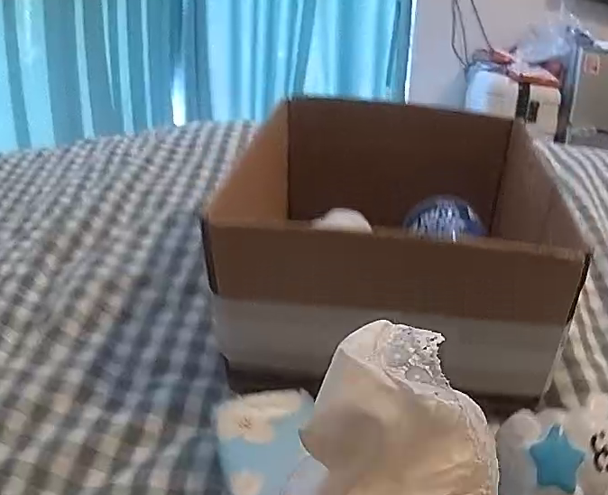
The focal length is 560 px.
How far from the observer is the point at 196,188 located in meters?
0.53

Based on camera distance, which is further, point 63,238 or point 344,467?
point 63,238

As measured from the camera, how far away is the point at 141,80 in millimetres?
1820

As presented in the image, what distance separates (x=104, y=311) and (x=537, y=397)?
0.905 ft

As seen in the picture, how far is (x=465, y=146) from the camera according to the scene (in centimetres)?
43.0

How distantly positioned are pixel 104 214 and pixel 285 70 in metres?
1.96

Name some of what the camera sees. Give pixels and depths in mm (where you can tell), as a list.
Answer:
- blue star (557, 458): 205 mm
- open cardboard box (395, 265): 251 mm
- cloud-print packet (259, 455): 228 mm
- cream lace-trimmed cloth (395, 445)
- blue ball (442, 220)

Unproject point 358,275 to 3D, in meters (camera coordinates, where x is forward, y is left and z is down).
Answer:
(0.257, -0.025, 0.013)

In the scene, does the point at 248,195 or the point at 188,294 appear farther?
the point at 188,294

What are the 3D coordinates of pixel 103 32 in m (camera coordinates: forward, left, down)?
(1.461, 0.576, -0.647)

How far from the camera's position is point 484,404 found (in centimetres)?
28.1

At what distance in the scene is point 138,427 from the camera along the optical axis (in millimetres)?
277

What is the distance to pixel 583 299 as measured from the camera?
1.194 ft

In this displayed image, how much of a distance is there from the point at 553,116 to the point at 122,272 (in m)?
1.73

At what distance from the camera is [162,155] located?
1.953 ft

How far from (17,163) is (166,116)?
1572 mm

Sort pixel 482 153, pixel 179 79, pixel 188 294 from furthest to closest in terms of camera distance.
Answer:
pixel 179 79
pixel 482 153
pixel 188 294

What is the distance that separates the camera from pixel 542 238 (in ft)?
1.04
